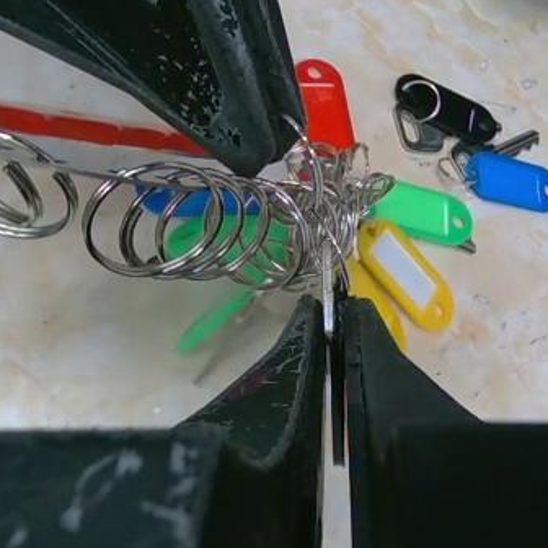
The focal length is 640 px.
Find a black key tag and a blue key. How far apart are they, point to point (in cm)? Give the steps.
Black key tag: pixel (434, 105), depth ≈ 26.9 cm
Blue key: pixel (499, 178), depth ≈ 26.9 cm
Offset across the image ≈ 4.1 cm
Depth offset = 26.9 − 26.9 = 0.0 cm
Total distance = √(offset across the image² + depth offset²) = √(4.1² + 0.0²) = 4.1 cm
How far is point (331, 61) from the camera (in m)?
0.27
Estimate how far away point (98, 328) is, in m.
0.19
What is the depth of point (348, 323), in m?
0.12
